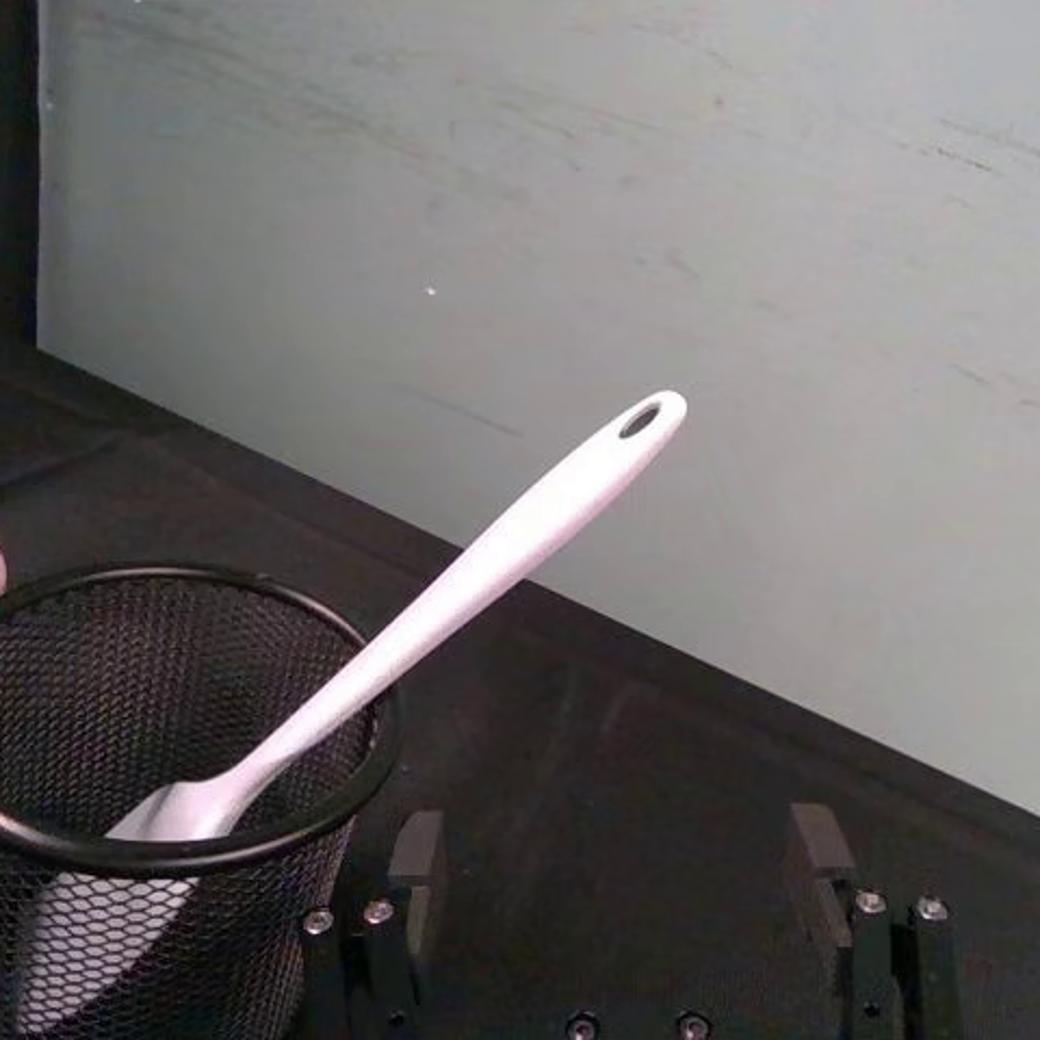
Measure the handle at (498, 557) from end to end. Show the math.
Actual size: about 12.2 cm
Opposite edges: (244, 782), (681, 397)
Apparent size = sqrt((681 - 244)^2 + (782 - 397)^2) = 582 px
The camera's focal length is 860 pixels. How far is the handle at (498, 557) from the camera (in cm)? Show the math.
Depth = focal length * actual size / apparent size = 860 * 12.2 / 582 = 18.0 cm
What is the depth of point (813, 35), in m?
0.584
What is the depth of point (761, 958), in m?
0.290
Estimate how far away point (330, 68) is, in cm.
69.5
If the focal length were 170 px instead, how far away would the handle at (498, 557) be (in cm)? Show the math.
Depth = focal length * actual size / apparent size = 170 * 12.2 / 582 = 3.6 cm
